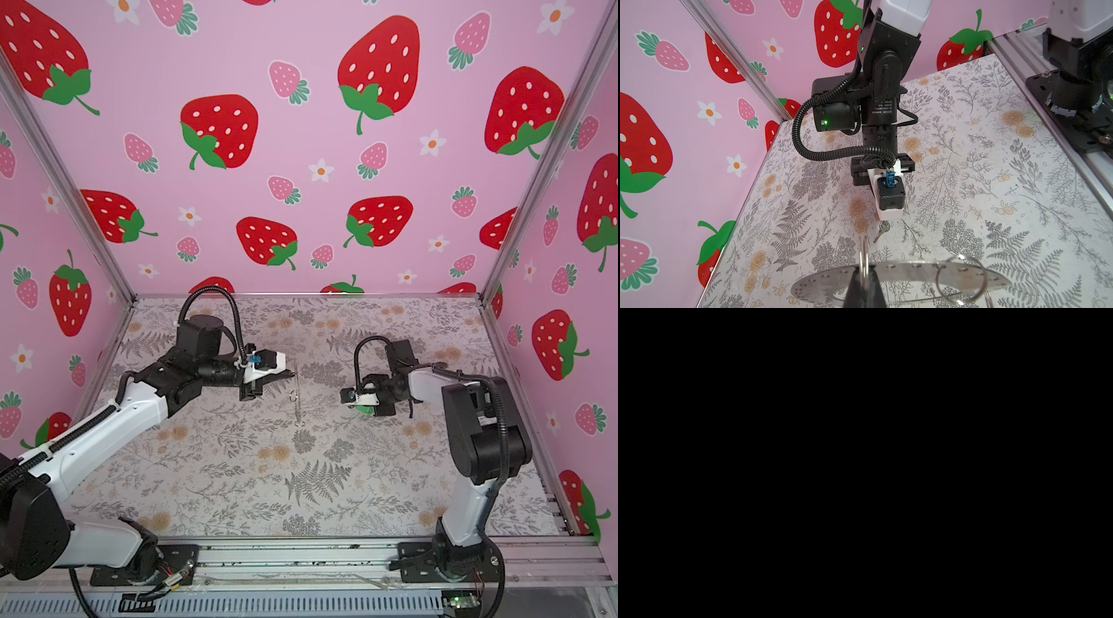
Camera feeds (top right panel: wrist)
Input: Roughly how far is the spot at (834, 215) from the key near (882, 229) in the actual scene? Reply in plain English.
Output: I'd say 114 millimetres.
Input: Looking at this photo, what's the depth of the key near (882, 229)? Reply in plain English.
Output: Roughly 365 millimetres from the viewpoint.
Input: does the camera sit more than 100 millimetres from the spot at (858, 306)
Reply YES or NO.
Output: NO
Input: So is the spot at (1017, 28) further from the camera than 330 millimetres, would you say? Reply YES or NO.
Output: YES
